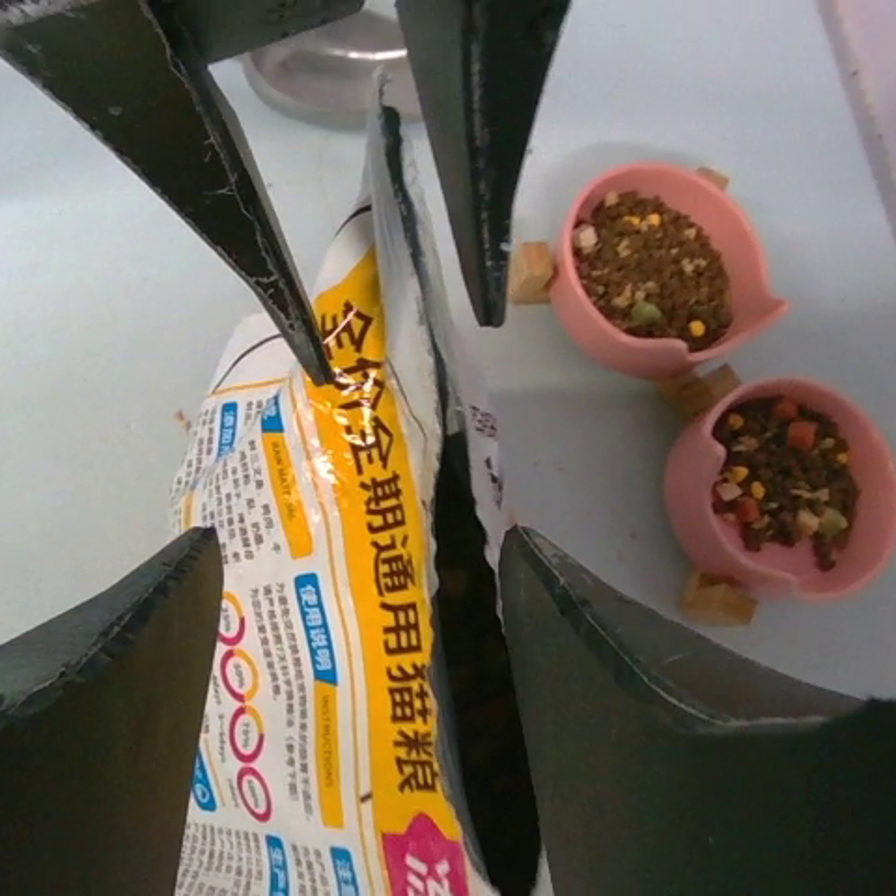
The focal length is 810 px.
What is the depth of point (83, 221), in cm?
47.6
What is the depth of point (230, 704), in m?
0.266
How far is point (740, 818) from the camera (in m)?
0.056
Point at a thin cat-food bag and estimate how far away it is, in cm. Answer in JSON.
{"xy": [325, 807], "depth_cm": 23.1}
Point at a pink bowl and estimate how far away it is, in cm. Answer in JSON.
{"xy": [656, 359], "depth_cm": 45.2}
